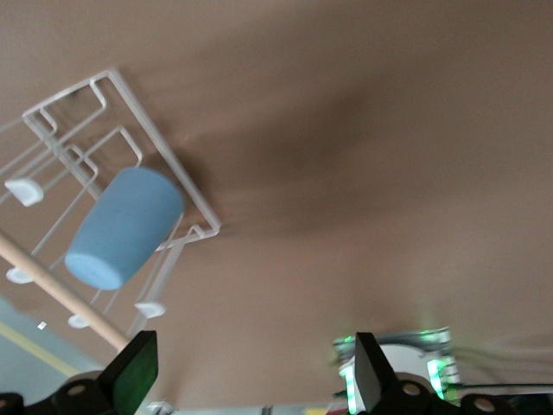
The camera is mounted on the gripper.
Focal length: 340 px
Still short of the white rack at 165,156 after the jaws advance 200 millimetres straight ahead?
Yes.
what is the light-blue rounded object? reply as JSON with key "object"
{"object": "cup"}
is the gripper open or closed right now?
The gripper is open.
Fingertips: closer than 90 millimetres to the wooden dowel at 61,295?
No.
How far up or down in the gripper frame must the TCP shift to be aligned with the light-blue cup at 126,227?
Up 35 millimetres.
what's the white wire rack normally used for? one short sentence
It's normally used to hold dishes while they dry.
Estimate the left/right move needed to align the gripper with the light-blue cup at 126,227.
Left 128 millimetres.
